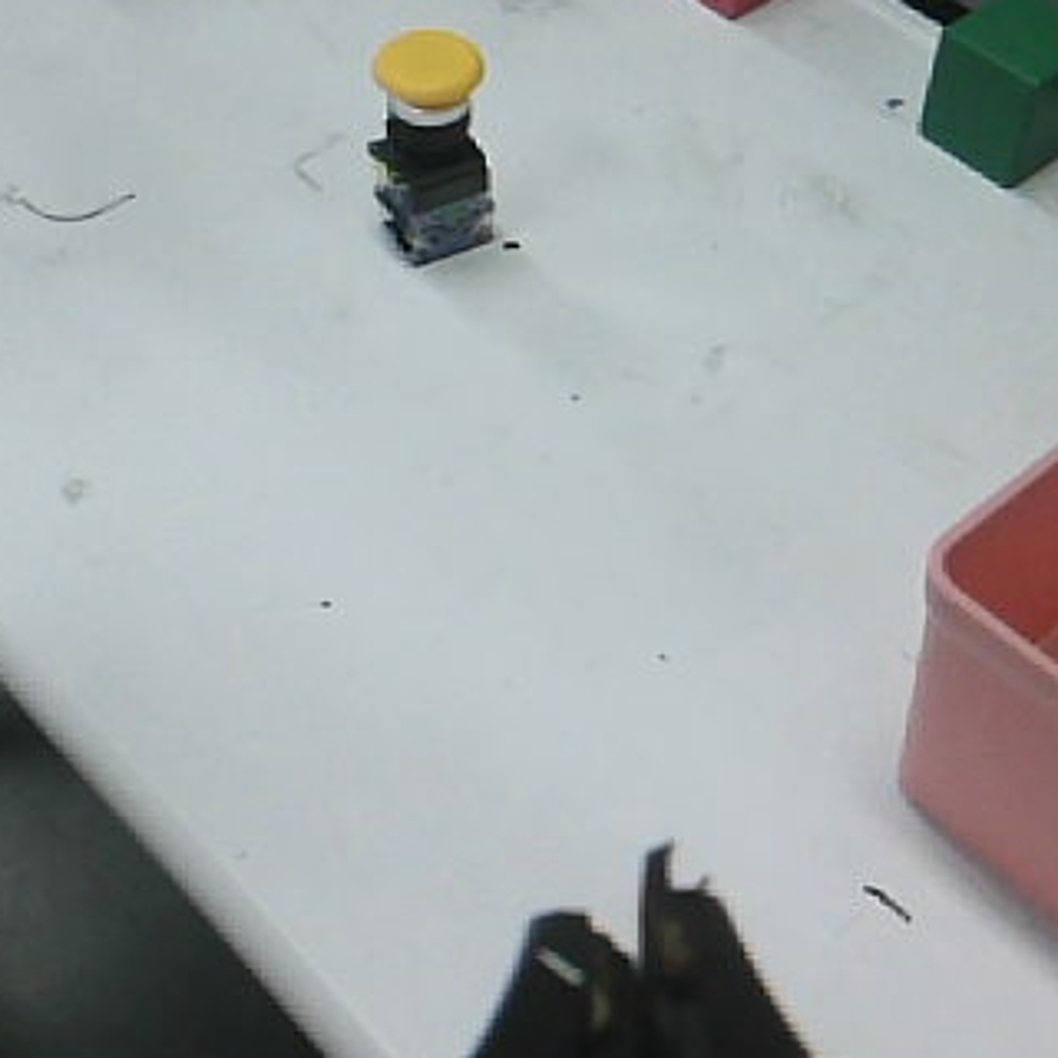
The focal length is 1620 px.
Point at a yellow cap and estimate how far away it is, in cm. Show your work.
Pixel: (431, 71)
Edges: (375, 69), (484, 69)
Apparent size = 484 - 375 = 109 px
True size ≈ 3.7 cm
Depth = focal length * true size / apparent size = 1620 * 3.7 / 109 = 55.0 cm
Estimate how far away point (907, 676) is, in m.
0.51
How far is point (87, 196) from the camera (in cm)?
62.1
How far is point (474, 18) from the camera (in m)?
0.70
